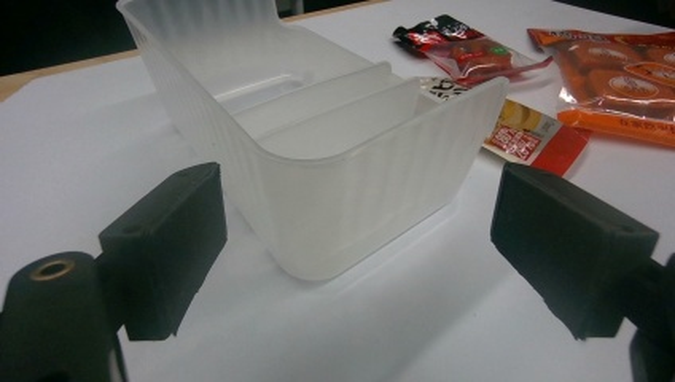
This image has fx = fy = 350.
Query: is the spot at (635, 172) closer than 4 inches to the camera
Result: no
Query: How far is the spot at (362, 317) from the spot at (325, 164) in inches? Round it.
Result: Roughly 4 inches.
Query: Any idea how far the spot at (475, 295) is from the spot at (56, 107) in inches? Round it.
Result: About 15 inches, straight-line.
